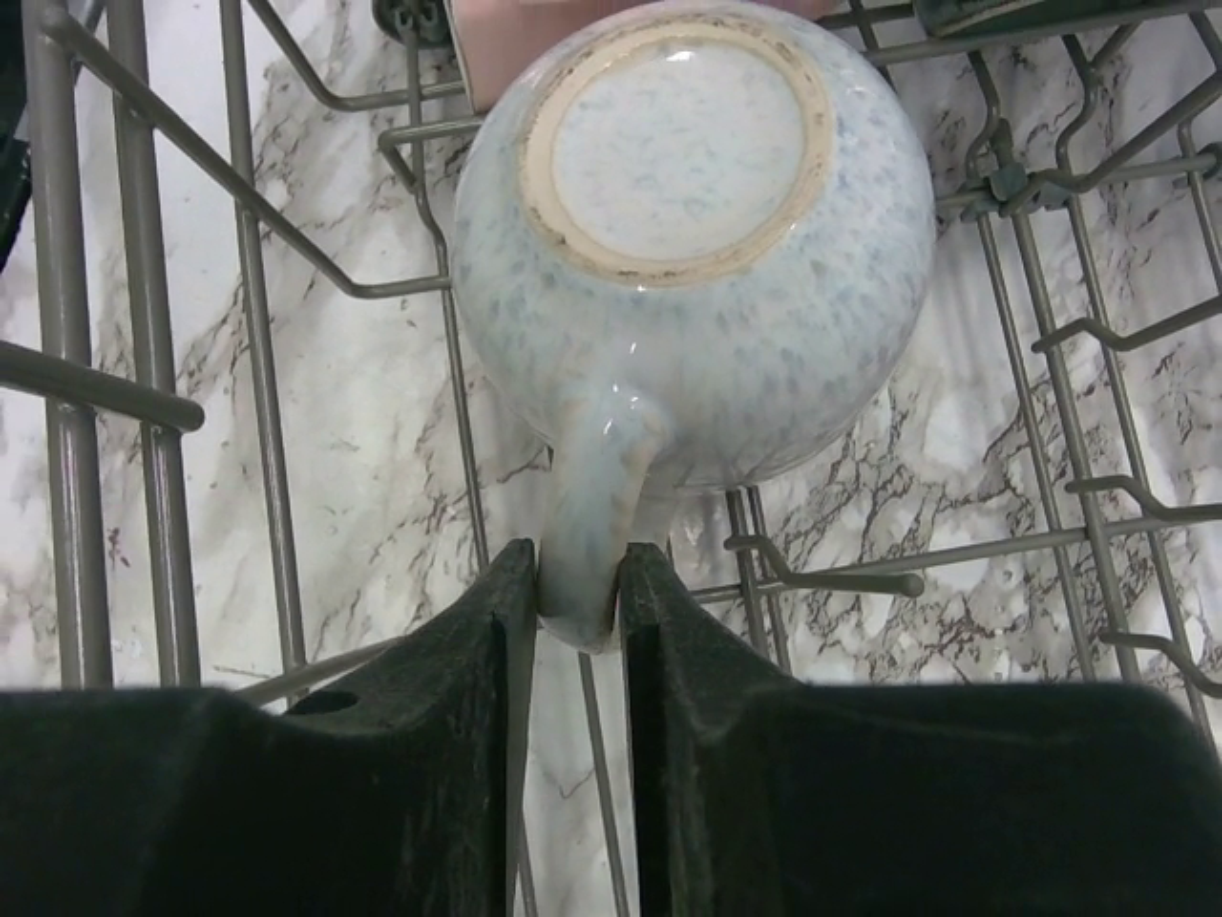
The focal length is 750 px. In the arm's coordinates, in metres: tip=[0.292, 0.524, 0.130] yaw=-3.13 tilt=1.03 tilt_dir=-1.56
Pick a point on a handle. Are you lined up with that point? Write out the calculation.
Handle: at (613, 430)
Where the gripper would land if it went straight down: (580, 554)
Error right in the picture: about 0.006 m
Error up in the picture: about 0.019 m
Picture right, in the arm's axes = (cos(yaw), sin(yaw)) = (cos(-3.13), sin(-3.13)) = (-1.000, -0.012)
Picture up, in the arm's axes = (-sin(yaw), cos(yaw)) = (0.012, -1.000)
Move = error right * picture right + error up * picture up = 0.006 * (-1.000, -0.012) + 0.019 * (0.012, -1.000) = (-0.006, -0.019) m
Target = tip + move = (0.292, 0.524) + (-0.006, -0.019) = (0.286, 0.505) m
Length of the move = sqrt((-0.006)^2 + (-0.019)^2) = 0.01992 m
Lined up (within 0.02 m)? 0.01992 < 0.02, so yes
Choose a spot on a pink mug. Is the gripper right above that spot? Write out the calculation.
Pink mug: at (503, 37)
Where the gripper would land if it went straight down: (580, 554)
Error right in the picture: about -0.018 m
Error up in the picture: about 0.117 m
Picture right, in the arm's axes = (cos(yaw), sin(yaw)) = (cos(-3.13), sin(-3.13)) = (-1.000, -0.012)
Picture up, in the arm's axes = (-sin(yaw), cos(yaw)) = (0.012, -1.000)
Move = error right * picture right + error up * picture up = -0.018 * (-1.000, -0.012) + 0.117 * (0.012, -1.000) = (0.019, -0.117) m
Target = tip + move = (0.292, 0.524) + (0.019, -0.117) = (0.311, 0.407) m
Length of the move = sqrt(0.019^2 + (-0.117)^2) = 0.119 m
Lined up (within 0.02 m)? 0.119 >= 0.02, so no
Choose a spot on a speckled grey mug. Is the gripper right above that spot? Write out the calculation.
Speckled grey mug: at (694, 237)
Where the gripper would land if it went straight down: (580, 554)
Error right in the picture: about 0.020 m
Error up in the picture: about 0.049 m
Picture right, in the arm's axes = (cos(yaw), sin(yaw)) = (cos(-3.13), sin(-3.13)) = (-1.000, -0.012)
Picture up, in the arm's axes = (-sin(yaw), cos(yaw)) = (0.012, -1.000)
Move = error right * picture right + error up * picture up = 0.020 * (-1.000, -0.012) + 0.049 * (0.012, -1.000) = (-0.019, -0.049) m
Target = tip + move = (0.292, 0.524) + (-0.019, -0.049) = (0.273, 0.475) m
Length of the move = sqrt((-0.019)^2 + (-0.049)^2) = 0.053 m
Lined up (within 0.02 m)? 0.053 >= 0.02, so no
